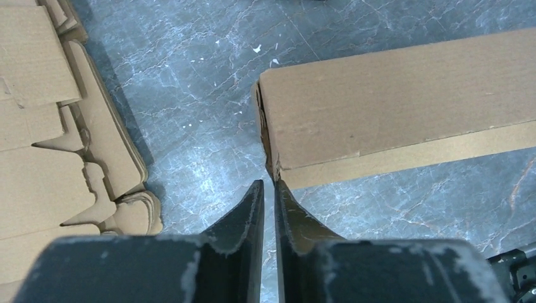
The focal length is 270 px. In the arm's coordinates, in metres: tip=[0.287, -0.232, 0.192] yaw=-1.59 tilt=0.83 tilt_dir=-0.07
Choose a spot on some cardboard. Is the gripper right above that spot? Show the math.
Cardboard: at (384, 112)
Going straight down, the gripper lands at: (260, 159)
Error right in the picture ≈ 0.061 m
Error up in the picture ≈ 0.040 m
Picture right, in the arm's axes = (cos(yaw), sin(yaw)) = (cos(-1.59), sin(-1.59)) = (-0.019, -1.000)
Picture up, in the arm's axes = (-sin(yaw), cos(yaw)) = (1.000, -0.019)
Move = error right * picture right + error up * picture up = 0.061 * (-0.019, -1.000) + 0.040 * (1.000, -0.019) = (0.039, -0.062) m
New position = tip + move = (0.287, -0.232) + (0.039, -0.062) = (0.326, -0.294) m
Length of the move = sqrt(0.039^2 + (-0.062)^2) = 0.073 m
Lined up (within 0.02 m)? 0.073 >= 0.02, so no
